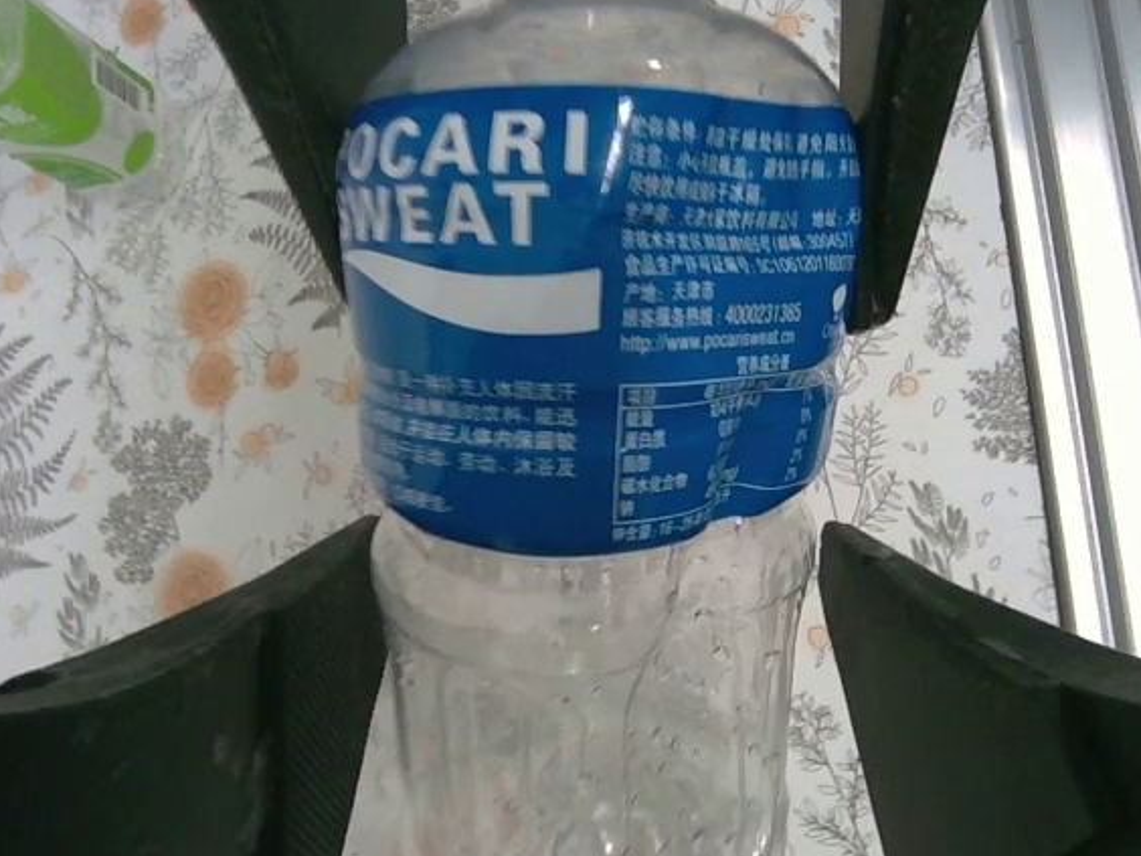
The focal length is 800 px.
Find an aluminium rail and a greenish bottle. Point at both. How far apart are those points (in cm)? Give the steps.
Aluminium rail: at (1113, 253), depth ≈ 31.0 cm
Greenish bottle: at (51, 71), depth ≈ 33.4 cm
Offset across the image ≈ 44.5 cm
Depth offset = 33.4 - 31.0 = 2.4 cm
Distance = √(offset across the image² + depth offset²) = √(44.5² + 2.4²) = 44.6 cm
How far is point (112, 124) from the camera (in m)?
0.37
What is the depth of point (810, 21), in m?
0.35
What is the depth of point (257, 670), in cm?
9.3
